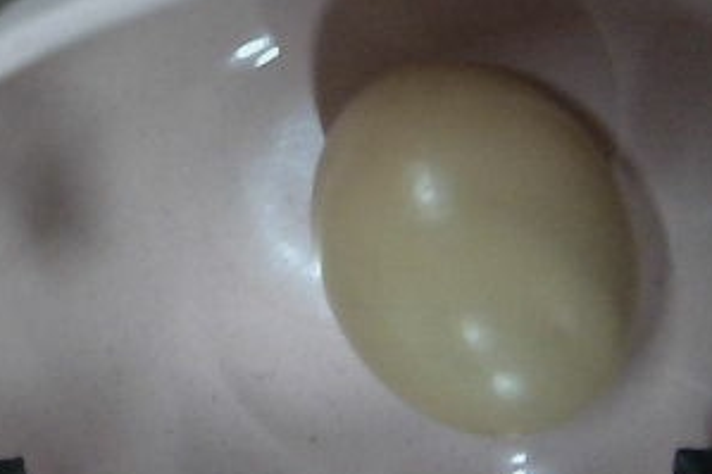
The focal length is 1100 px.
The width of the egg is 42 mm.
